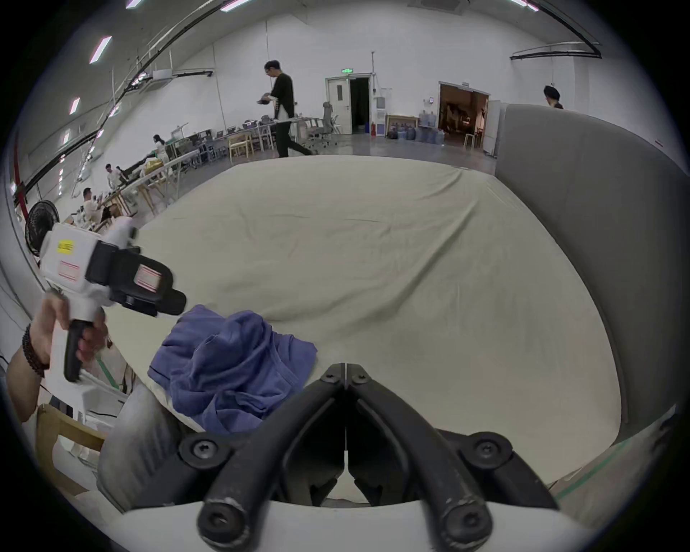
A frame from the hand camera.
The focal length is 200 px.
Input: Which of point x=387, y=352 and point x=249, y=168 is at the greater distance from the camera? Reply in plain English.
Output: Point x=249, y=168 lies farther out.
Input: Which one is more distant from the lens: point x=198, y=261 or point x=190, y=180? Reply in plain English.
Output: The more distant is point x=190, y=180.
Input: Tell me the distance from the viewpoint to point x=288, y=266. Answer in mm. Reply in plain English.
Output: Approximately 441 mm.
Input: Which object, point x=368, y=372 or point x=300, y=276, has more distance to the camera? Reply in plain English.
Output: I think point x=300, y=276.
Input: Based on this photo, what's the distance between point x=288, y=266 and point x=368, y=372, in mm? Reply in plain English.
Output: Roughly 282 mm in a straight line.
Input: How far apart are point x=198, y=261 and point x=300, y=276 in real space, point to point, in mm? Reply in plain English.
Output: ~333 mm
